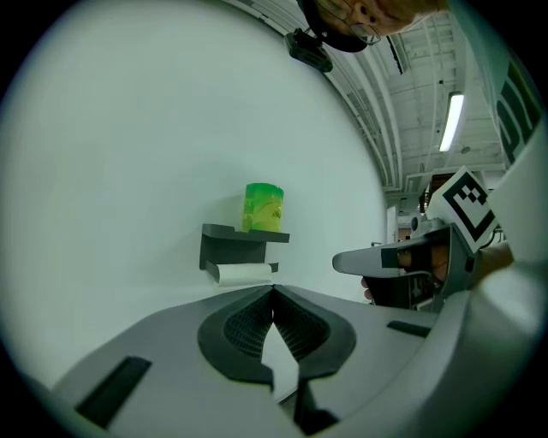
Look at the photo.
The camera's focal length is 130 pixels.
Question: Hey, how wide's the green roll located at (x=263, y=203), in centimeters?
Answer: 7.8 cm

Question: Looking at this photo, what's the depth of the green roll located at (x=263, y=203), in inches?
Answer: 10.0 in

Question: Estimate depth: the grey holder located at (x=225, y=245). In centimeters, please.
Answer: 28.2 cm

